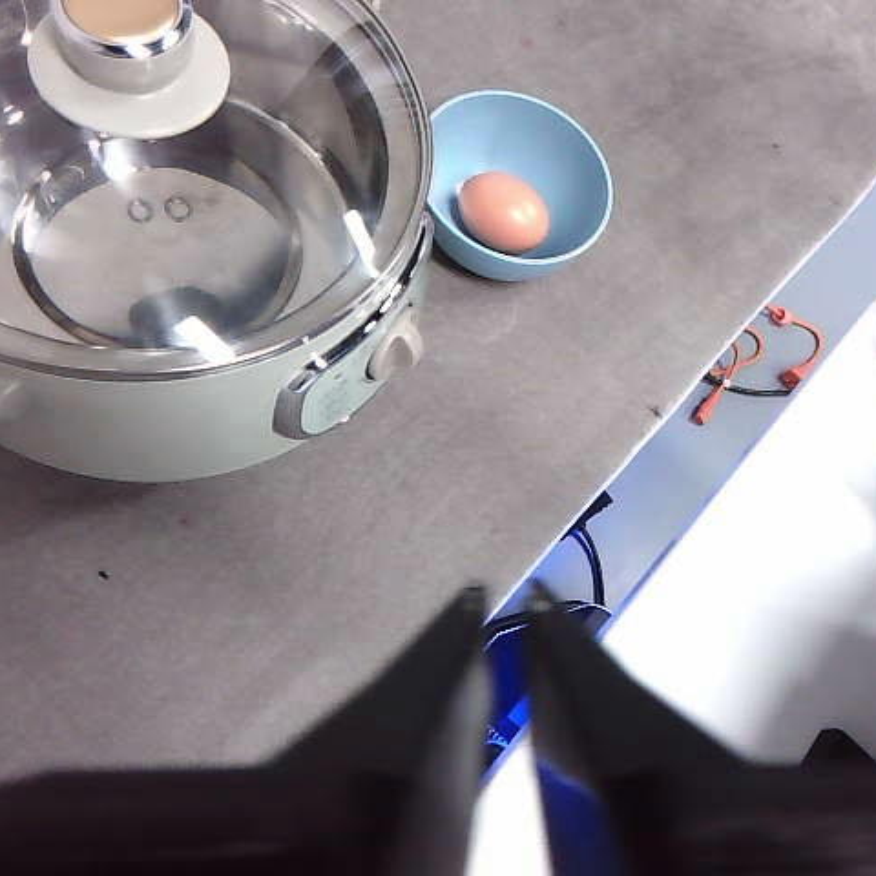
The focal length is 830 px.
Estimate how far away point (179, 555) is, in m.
0.411
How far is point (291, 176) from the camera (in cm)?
44.7
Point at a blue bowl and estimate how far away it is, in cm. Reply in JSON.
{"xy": [519, 135], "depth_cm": 51.9}
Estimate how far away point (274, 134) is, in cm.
43.9
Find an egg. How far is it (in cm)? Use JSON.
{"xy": [502, 208], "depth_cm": 48.5}
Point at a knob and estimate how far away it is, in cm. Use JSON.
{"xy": [396, 354], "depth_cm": 39.1}
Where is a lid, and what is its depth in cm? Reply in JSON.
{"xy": [81, 250], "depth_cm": 40.7}
